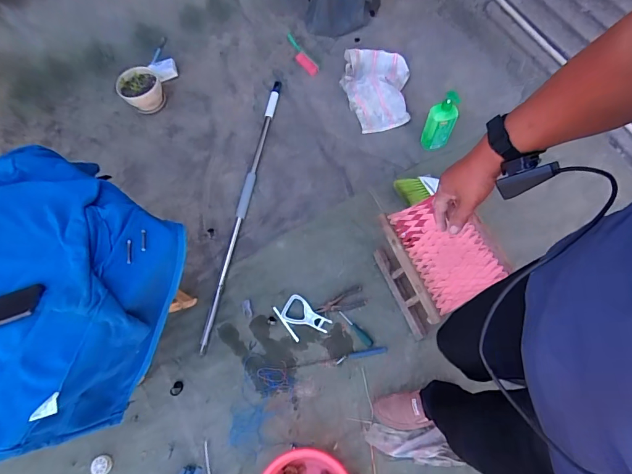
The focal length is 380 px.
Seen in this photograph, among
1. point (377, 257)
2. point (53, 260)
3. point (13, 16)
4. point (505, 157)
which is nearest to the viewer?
point (505, 157)

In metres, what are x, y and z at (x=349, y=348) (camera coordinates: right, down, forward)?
(0.106, 0.349, 1.194)

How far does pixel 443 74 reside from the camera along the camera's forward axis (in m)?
1.56

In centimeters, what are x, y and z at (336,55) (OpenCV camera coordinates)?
(9.2, -78.7, 166.1)

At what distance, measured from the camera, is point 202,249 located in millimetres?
1358

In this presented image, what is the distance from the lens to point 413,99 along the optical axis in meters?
1.51

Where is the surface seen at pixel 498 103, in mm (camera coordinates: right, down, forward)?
(776, -565, 1583)

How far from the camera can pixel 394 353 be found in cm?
118.9

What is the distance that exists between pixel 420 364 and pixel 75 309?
923mm

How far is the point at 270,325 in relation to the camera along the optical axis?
123.6cm

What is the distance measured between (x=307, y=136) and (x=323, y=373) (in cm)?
88.6

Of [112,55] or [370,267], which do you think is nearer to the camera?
[370,267]

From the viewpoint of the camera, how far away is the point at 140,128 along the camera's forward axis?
5.016 ft

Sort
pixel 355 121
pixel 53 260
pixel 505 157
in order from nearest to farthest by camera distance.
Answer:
pixel 505 157, pixel 53 260, pixel 355 121

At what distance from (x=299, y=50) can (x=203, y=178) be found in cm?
70.2

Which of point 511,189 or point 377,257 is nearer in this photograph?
point 511,189

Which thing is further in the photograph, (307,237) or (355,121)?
(355,121)

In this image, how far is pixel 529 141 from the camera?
0.44 m

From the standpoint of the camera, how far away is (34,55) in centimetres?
169.3

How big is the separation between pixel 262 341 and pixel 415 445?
0.54 m

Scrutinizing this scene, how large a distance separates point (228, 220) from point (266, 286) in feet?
0.95

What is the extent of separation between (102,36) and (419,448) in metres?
2.02

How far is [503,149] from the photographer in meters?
0.46
